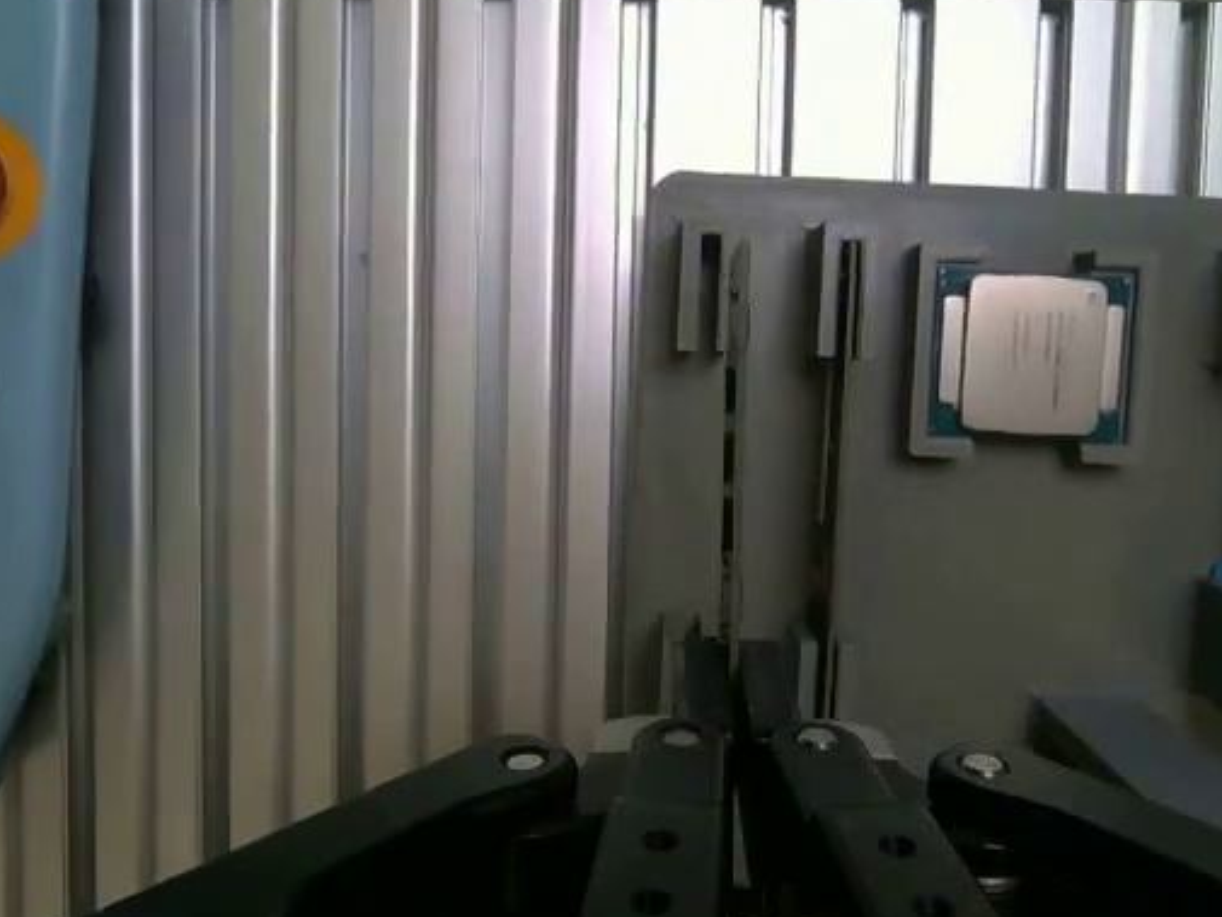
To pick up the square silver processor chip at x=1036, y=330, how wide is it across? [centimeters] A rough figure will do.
Maybe 4cm.

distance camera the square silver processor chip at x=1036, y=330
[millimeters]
Close to 251mm.

